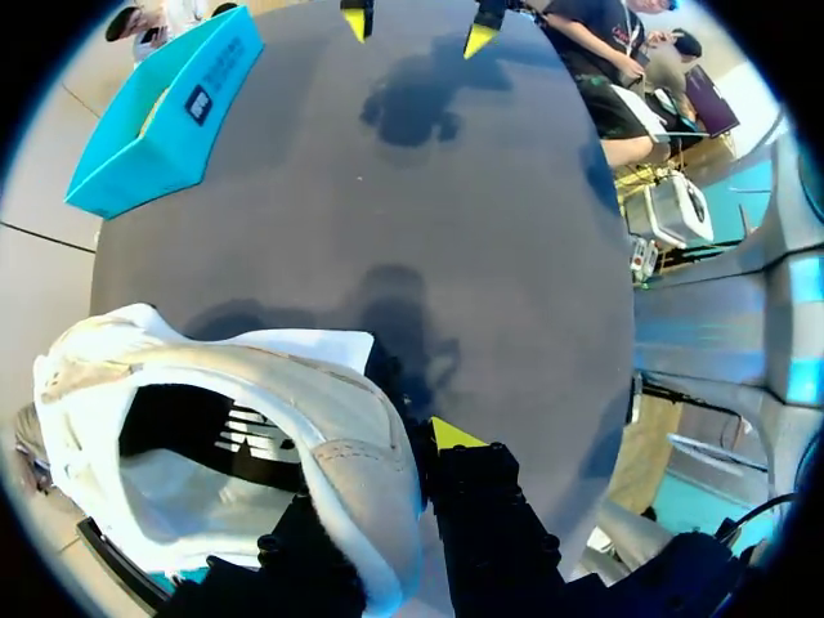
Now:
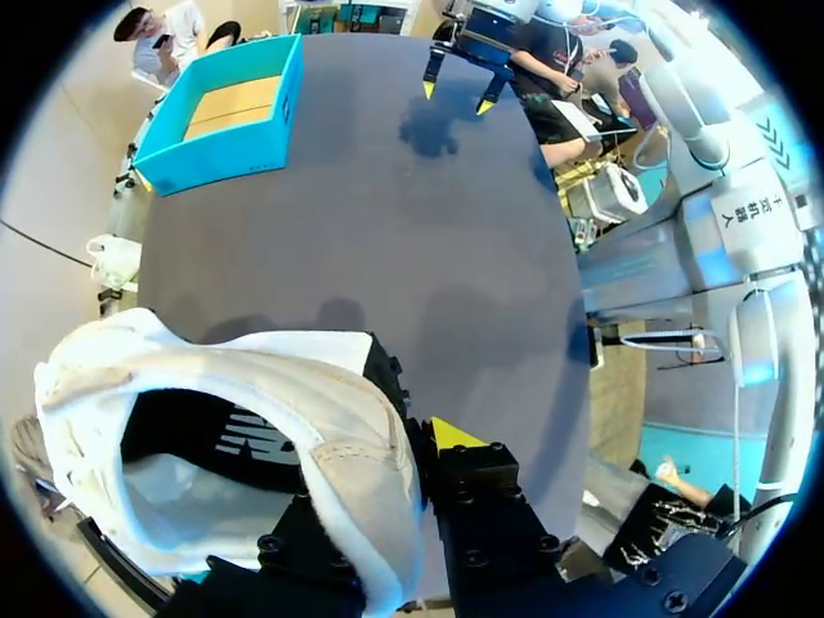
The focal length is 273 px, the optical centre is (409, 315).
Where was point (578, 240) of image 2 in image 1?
[635, 265]
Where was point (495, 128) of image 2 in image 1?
[530, 102]
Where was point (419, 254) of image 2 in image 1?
[356, 324]
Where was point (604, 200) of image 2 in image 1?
[667, 216]
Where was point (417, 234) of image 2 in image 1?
[358, 288]
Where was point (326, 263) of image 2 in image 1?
[225, 328]
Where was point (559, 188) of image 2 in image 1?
[617, 195]
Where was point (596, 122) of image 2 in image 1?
[661, 121]
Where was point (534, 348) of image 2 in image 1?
[535, 471]
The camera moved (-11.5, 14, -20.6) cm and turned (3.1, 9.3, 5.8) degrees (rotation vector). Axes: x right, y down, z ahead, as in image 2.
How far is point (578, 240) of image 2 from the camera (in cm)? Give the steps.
Same point in image 1: (635, 265)
Lens distortion: too large to triangulate
Estimated depth ≈ 109.1 cm
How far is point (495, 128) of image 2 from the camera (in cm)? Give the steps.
Same point in image 1: (530, 102)
Lens distortion: too large to triangulate
Estimated depth ≈ 56.3 cm
